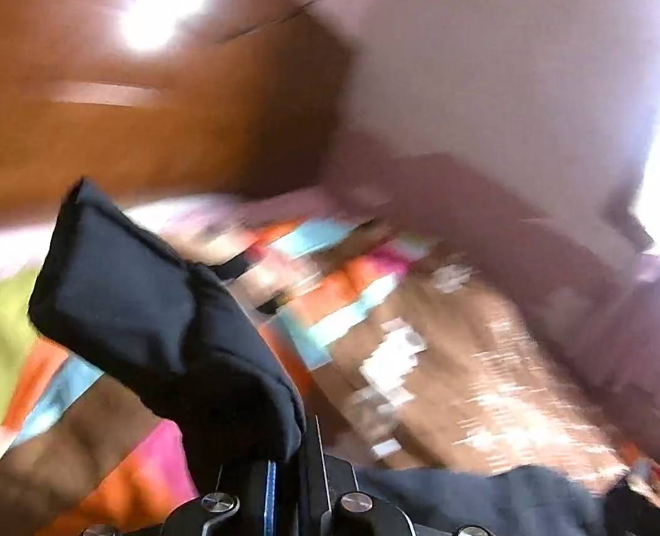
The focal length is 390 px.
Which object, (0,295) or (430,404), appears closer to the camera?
(0,295)

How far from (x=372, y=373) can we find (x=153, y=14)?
554 millimetres

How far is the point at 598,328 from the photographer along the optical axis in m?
0.901

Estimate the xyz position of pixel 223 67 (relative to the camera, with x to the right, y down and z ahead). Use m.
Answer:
(-0.163, -0.341, 0.564)

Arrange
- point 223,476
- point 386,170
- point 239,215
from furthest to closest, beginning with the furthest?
1. point 386,170
2. point 239,215
3. point 223,476

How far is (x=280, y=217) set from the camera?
0.762m

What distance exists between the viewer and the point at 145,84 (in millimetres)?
446

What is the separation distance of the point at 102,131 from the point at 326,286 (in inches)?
15.42

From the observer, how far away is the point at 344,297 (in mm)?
580

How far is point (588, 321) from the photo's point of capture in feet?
3.062

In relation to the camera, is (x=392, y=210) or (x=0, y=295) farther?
(x=392, y=210)

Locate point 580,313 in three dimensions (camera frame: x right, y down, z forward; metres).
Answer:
(0.750, 0.101, 0.967)

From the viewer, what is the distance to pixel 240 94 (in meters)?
0.645

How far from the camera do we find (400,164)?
3.585ft

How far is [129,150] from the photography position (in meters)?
0.483

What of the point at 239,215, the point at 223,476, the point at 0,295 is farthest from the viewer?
the point at 239,215

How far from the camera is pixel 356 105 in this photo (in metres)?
1.089

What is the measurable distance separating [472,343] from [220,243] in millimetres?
477

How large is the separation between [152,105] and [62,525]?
52.0 cm

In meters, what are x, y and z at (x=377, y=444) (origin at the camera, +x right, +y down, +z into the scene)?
(0.050, 0.169, 0.344)

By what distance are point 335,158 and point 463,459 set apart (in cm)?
96.2

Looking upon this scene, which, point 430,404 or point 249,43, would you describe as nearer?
point 430,404

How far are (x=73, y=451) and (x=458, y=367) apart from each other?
0.524m
